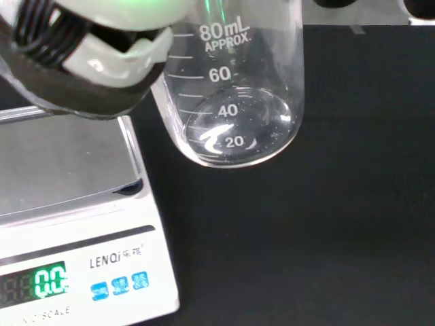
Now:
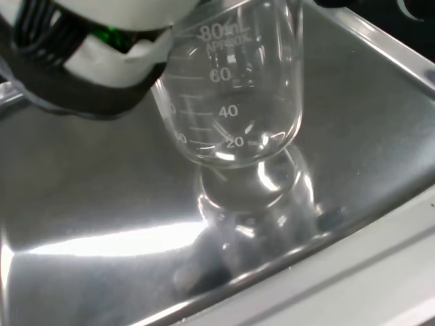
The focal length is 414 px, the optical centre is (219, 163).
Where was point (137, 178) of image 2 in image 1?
[2, 170]
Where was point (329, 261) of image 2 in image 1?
[62, 213]
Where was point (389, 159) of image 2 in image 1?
[104, 182]
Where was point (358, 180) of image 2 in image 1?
[88, 187]
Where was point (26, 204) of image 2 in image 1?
out of view
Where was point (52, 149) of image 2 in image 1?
out of view
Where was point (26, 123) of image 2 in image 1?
out of view
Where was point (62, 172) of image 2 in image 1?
out of view
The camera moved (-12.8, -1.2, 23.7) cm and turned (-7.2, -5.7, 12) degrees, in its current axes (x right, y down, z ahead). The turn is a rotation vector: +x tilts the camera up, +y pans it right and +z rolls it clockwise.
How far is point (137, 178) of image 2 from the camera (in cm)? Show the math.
In image 1: (2, 170)
Lens distortion: small
Without the rotation = (2, 170) rotated by (7.2, 5.7, -12) degrees = (53, 158)
Parallax in x = 53 - 137 = -84 px
Pixels from centre = 53 - 219 = -166 px
Depth = (focal length * move right - pixels from centre * move ahead) / parallax = (414 * (-12.8) - (-166) * 23.7) / (-84) = (-5299.2 - (-3934.2)) / (-84) = -1365 / (-84) = 16.2 cm
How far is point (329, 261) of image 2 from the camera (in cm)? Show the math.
In image 1: (62, 213)
Lens distortion: small
Without the rotation = (62, 213) rotated by (7.2, 5.7, -12) degrees = (117, 186)
Parallax in x = 117 - 329 = -212 px
Pixels from centre = 117 - 219 = -102 px
Depth = (focal length * move right - pixels from centre * move ahead) / parallax = (414 * (-12.8) - (-102) * 23.7) / (-212) = (-5299.2 - (-2417.4)) / (-212) = -2881.8 / (-212) = 13.6 cm
